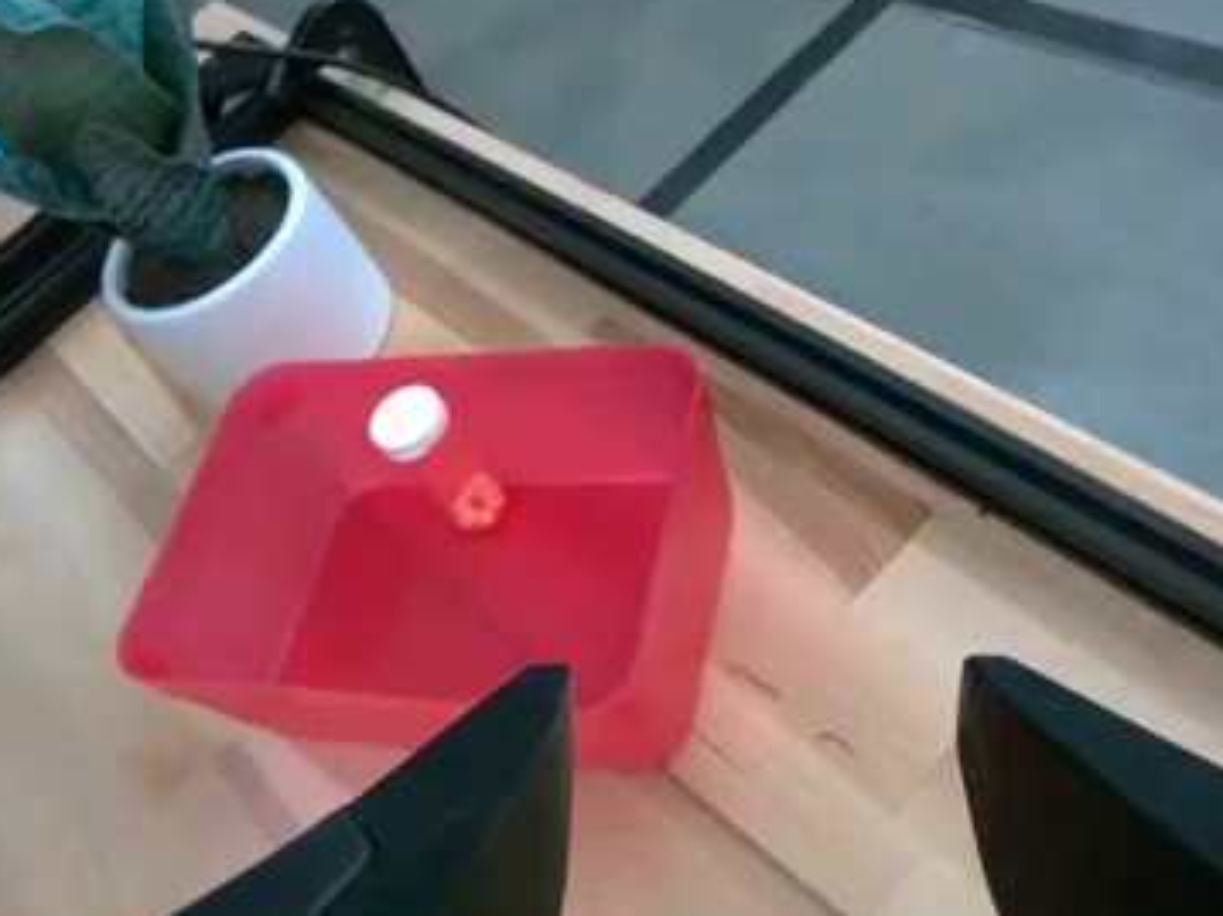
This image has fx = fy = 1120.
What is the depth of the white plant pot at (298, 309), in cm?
46.6
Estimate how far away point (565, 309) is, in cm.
47.4
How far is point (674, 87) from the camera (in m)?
1.890
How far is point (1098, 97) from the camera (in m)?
1.574
